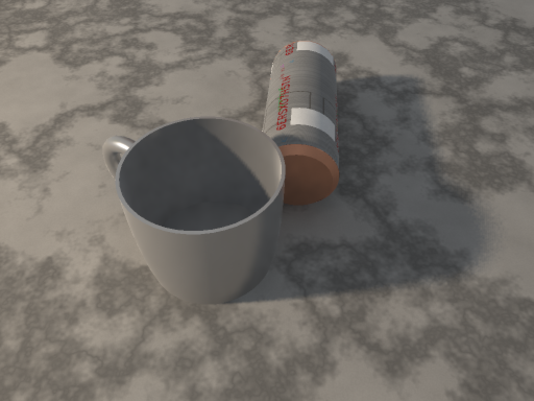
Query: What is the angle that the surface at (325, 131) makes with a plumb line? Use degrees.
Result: 52 degrees
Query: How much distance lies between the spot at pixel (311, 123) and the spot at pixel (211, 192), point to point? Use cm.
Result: 7.9cm
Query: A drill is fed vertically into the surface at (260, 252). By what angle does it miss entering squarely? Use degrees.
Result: 87 degrees
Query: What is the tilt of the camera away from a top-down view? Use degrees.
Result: 42 degrees
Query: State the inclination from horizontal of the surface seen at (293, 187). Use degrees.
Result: 90 degrees
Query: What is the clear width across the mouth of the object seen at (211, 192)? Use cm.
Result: 8.1cm
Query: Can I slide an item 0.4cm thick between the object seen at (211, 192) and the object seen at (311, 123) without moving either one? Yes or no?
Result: Yes
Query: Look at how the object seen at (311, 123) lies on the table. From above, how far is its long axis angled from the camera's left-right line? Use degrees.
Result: 85 degrees
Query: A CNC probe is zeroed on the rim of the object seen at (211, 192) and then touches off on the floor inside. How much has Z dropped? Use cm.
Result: 6.6cm
